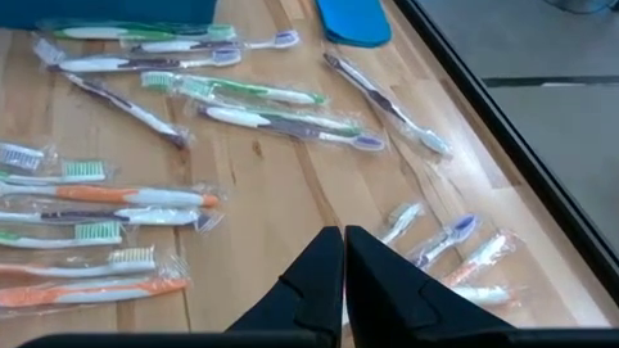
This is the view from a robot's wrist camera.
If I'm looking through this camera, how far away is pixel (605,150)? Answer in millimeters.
Around 2010 mm.

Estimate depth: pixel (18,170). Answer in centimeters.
Around 32.5 cm.

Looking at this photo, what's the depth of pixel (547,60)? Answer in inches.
Around 95.8 in.

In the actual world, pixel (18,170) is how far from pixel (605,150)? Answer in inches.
Around 93.4 in.

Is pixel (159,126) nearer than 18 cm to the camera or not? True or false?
False.

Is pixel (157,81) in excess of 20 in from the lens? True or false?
False.

